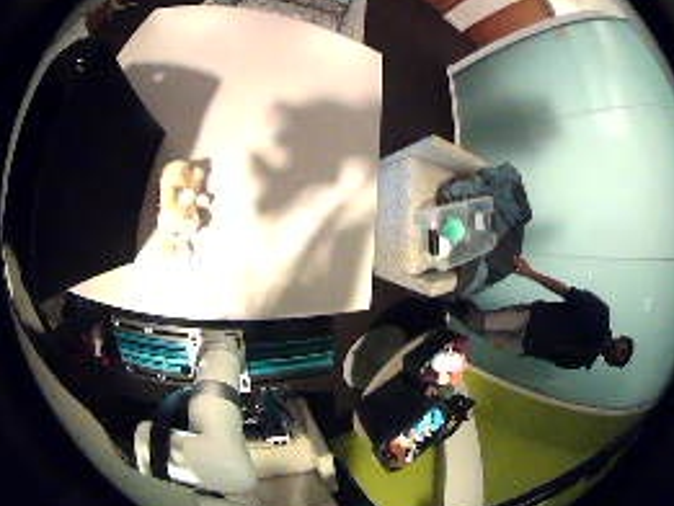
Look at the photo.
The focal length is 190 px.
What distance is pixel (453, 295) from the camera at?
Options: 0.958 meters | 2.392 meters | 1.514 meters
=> 0.958 meters
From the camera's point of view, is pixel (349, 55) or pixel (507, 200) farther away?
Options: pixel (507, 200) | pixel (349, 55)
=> pixel (507, 200)
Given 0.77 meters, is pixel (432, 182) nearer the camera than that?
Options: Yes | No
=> No
